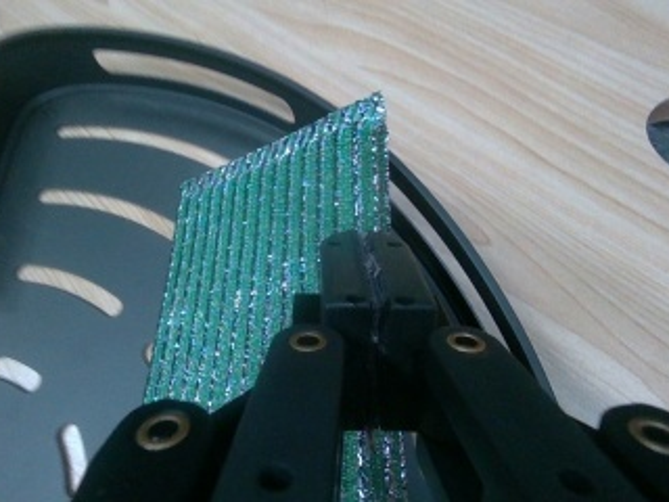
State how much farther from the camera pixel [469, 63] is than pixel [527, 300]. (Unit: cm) 5.7 centimetres
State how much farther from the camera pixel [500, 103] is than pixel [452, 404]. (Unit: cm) 15.5 centimetres
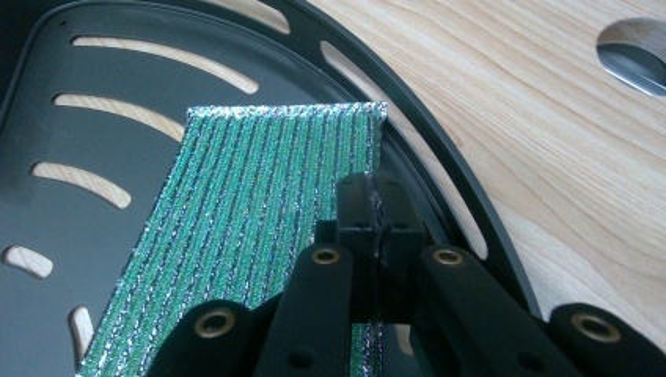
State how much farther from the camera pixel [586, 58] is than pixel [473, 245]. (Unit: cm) 4.6 centimetres
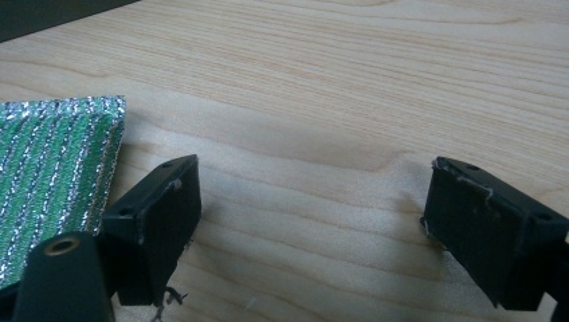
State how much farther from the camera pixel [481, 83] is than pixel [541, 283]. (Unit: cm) 7.0 centimetres
